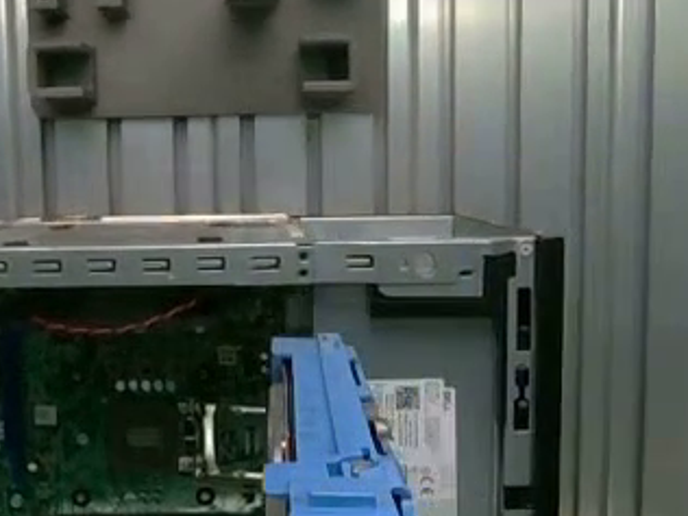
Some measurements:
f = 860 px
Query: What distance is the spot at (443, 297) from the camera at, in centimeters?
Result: 36.5 cm
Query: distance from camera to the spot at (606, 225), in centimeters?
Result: 53.6 cm
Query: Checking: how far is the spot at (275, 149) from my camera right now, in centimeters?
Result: 51.1 cm
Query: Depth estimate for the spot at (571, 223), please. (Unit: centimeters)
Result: 53.4 cm
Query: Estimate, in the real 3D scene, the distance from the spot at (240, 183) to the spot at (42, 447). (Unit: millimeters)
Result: 197 mm
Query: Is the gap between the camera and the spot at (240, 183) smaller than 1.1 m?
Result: yes
